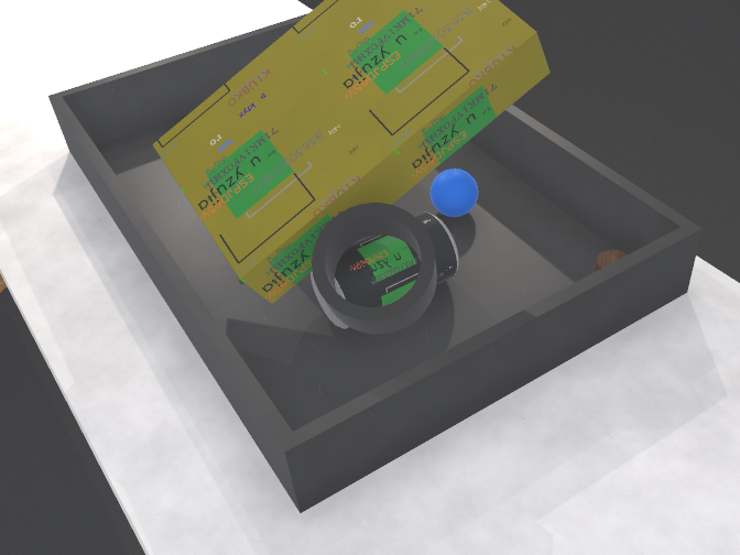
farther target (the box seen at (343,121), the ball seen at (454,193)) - the ball
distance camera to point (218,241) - 69.2 cm
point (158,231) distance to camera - 87.5 cm
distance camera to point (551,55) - 270.8 cm
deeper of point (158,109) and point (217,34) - point (217,34)
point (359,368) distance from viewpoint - 70.9 cm
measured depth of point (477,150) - 93.9 cm
